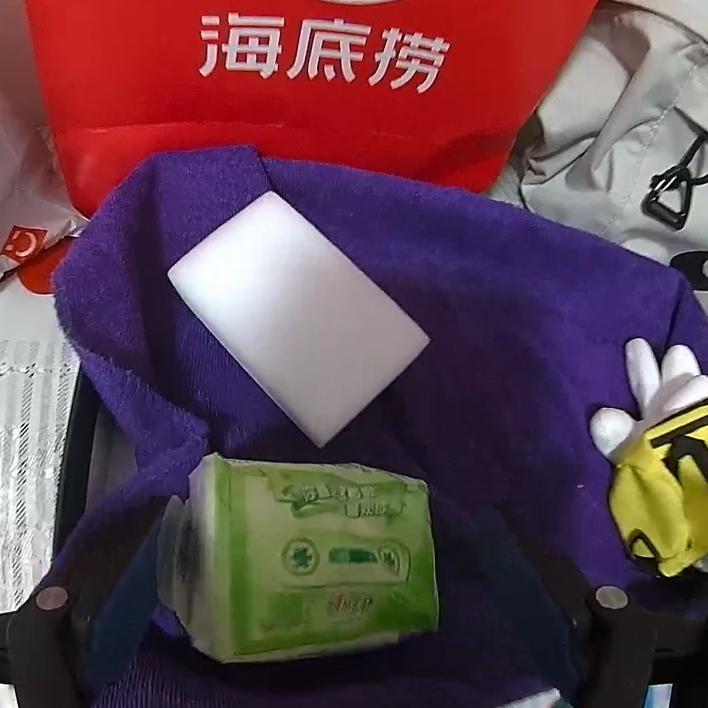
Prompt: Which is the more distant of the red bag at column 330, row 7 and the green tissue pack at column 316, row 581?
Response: The red bag sits farther back.

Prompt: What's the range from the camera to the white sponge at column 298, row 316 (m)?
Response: It's roughly 0.146 metres from the lens.

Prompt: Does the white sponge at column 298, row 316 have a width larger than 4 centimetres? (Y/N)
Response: Y

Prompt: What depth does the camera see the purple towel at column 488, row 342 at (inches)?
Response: I'd estimate 8.2 inches.

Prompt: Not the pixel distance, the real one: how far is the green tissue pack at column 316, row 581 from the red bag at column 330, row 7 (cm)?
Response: 18.3 centimetres or so.

